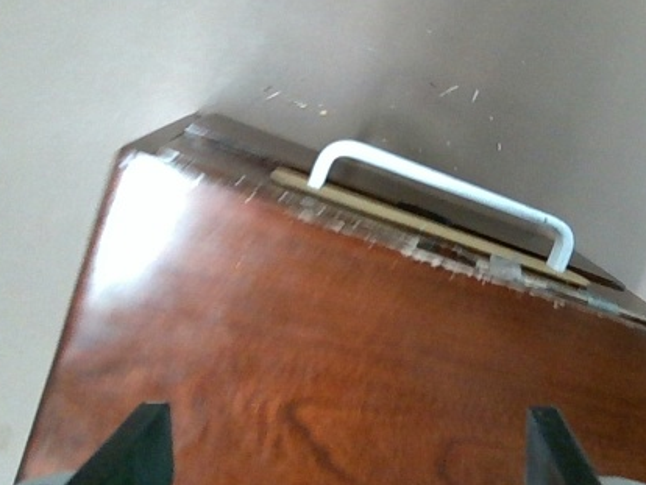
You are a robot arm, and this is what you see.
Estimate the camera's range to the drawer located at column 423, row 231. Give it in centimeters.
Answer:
33.7 centimetres
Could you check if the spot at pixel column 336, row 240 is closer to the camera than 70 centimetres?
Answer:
Yes
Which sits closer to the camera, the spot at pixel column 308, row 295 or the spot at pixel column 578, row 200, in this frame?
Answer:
The spot at pixel column 308, row 295
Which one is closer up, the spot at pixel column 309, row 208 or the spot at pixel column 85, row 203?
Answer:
The spot at pixel column 309, row 208
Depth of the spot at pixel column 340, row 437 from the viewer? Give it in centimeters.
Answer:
32.6 centimetres
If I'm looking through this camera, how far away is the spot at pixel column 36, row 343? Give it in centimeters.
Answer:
52.9 centimetres
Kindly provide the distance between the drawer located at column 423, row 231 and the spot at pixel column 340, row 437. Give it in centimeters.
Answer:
11.9 centimetres
